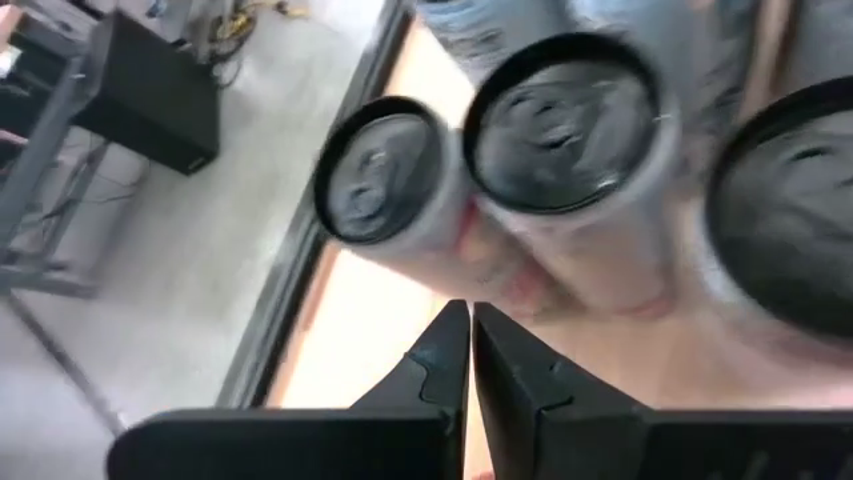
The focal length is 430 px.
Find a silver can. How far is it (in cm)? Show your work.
Pixel: (573, 132)
Endpoints: (469, 170), (670, 177)
Apparent span = sqrt((670 - 469)^2 + (177 - 170)^2) = 201 px
Physical span: about 5.0 cm
Depth = focal length * physical span / apparent span = 430 * 5.0 / 201 = 10.7 cm
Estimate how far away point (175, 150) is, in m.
2.13
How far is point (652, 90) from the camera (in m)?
0.10
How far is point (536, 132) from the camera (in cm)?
11.5
